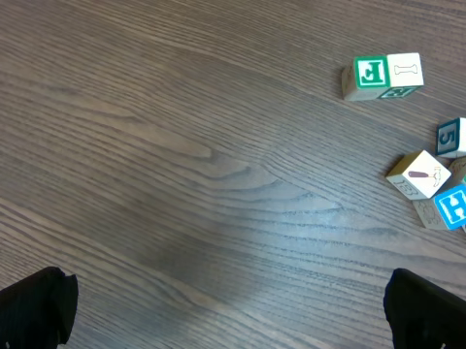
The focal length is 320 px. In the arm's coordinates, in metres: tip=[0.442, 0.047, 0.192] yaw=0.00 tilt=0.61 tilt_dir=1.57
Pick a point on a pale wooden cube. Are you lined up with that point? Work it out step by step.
Pale wooden cube: pixel (418, 174)
Going straight down, the gripper lands at: (215, 246)
Gap right in the image ~ 0.171 m
Gap up in the image ~ 0.063 m
Image right, in the arm's axes = (cos(yaw), sin(yaw)) = (cos(0.00), sin(0.00)) = (1.000, 0.000)
Image up, in the arm's axes = (-sin(yaw), cos(yaw)) = (0.000, 1.000)
Move = gap right * image right + gap up * image up = 0.171 * (1.000, 0.000) + 0.063 * (0.000, 1.000) = (0.171, 0.063) m
New position = tip + move = (0.442, 0.047) + (0.171, 0.063) = (0.613, 0.110) m
Distance to move = sqrt(0.171**2 + 0.063**2) = 0.182 m
Lined up (within 0.02 m)? 0.182 >= 0.02, so no
